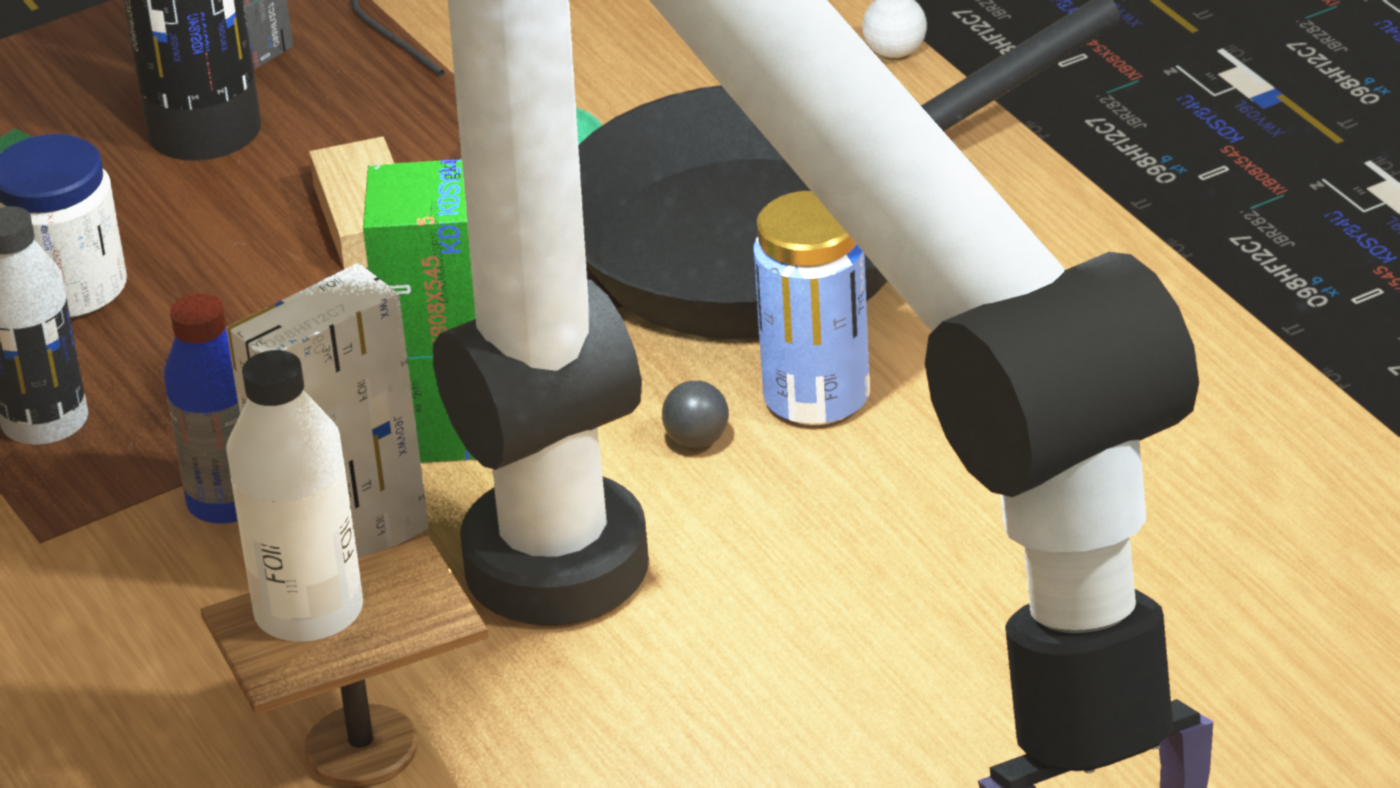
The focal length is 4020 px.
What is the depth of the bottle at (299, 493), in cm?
204.6
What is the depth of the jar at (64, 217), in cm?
246.9
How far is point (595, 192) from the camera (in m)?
2.544
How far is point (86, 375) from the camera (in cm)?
245.6
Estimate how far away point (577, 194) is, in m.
2.111
